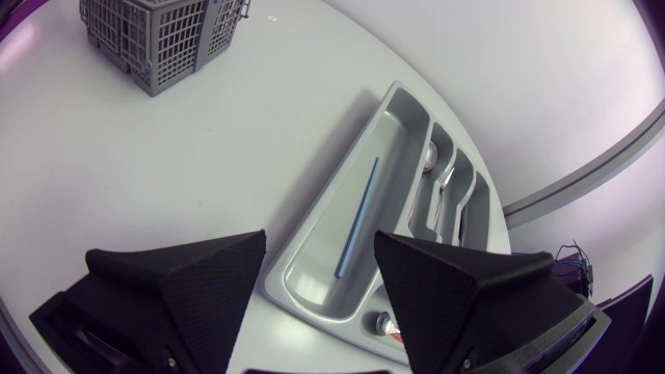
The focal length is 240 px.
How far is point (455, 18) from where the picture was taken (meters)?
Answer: 0.440 meters
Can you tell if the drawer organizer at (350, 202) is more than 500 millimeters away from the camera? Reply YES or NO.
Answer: NO
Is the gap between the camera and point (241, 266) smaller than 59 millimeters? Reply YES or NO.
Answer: NO
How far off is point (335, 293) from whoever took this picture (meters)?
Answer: 0.213 meters
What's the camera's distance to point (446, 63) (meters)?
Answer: 0.545 meters
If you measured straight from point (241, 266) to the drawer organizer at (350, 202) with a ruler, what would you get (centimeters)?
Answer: 20.1 centimeters
